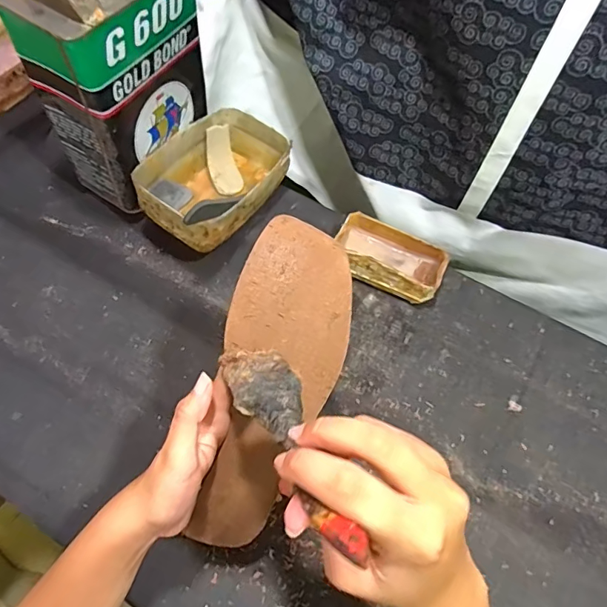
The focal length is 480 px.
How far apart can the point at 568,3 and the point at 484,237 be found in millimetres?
324

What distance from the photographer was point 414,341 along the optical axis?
1.793 feet

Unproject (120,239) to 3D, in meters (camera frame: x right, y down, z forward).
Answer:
(-0.236, -0.082, 0.602)

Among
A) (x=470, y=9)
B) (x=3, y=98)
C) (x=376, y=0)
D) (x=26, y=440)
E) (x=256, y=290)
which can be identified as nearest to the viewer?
(x=256, y=290)

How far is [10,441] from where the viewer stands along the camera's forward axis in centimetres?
44.3

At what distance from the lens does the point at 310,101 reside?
784 mm

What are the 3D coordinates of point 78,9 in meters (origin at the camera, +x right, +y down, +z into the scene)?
(-0.191, -0.249, 0.390)

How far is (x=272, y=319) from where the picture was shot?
0.32m

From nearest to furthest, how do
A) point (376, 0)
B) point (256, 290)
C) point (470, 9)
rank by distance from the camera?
point (256, 290) → point (470, 9) → point (376, 0)

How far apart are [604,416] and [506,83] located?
37.3cm

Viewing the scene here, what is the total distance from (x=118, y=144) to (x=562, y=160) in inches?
20.20

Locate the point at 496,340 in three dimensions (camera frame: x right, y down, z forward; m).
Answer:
(0.216, 0.041, 0.545)

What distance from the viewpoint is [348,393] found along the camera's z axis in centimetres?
52.6

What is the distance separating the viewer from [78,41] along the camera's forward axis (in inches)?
15.52

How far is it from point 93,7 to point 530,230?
602 mm

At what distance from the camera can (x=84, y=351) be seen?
19.44 inches

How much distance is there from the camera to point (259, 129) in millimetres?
606

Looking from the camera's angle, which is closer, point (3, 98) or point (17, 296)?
point (17, 296)

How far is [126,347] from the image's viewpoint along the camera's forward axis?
1.630 feet

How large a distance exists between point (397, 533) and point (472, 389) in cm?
36.2

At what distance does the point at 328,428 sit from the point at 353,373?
1.073ft

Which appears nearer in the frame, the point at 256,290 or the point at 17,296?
the point at 256,290

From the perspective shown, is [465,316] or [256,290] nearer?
[256,290]
